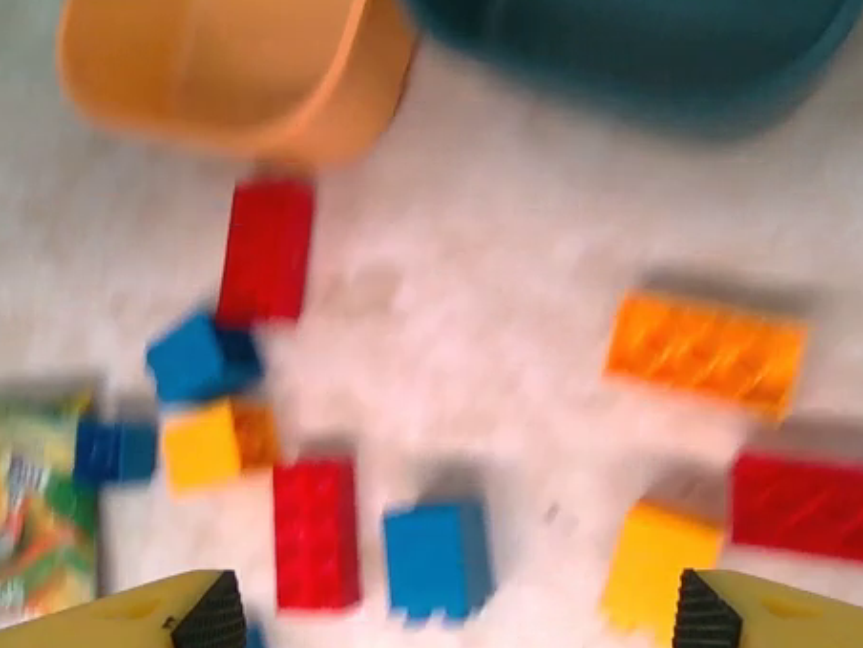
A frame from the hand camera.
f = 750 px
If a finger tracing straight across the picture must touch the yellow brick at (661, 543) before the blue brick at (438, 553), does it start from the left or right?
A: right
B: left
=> A: right
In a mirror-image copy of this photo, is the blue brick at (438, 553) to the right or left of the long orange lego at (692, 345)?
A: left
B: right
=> B: right
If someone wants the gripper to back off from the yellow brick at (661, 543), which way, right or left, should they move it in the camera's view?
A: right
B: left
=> B: left
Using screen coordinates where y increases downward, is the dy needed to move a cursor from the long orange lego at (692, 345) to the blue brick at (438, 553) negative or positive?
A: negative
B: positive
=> B: positive
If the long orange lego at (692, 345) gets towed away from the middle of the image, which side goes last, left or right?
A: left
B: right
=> A: left
